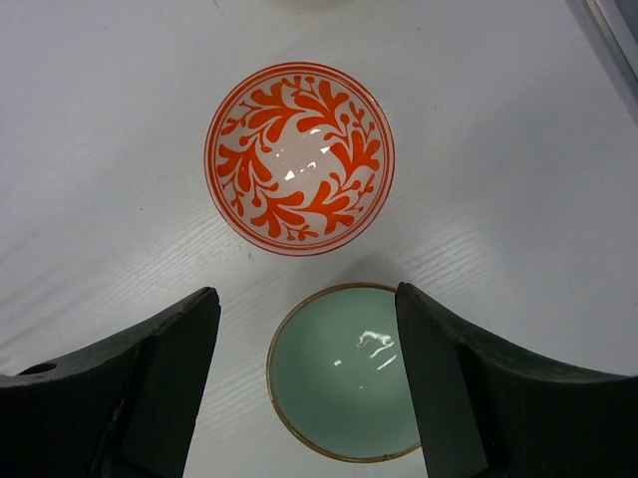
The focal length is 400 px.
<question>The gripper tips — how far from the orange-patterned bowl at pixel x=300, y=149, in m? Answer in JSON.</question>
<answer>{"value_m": 0.151}</answer>
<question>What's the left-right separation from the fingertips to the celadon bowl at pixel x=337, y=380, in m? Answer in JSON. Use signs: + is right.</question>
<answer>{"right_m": 0.017}</answer>
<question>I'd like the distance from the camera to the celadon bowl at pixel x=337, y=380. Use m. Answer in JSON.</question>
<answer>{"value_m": 0.285}</answer>
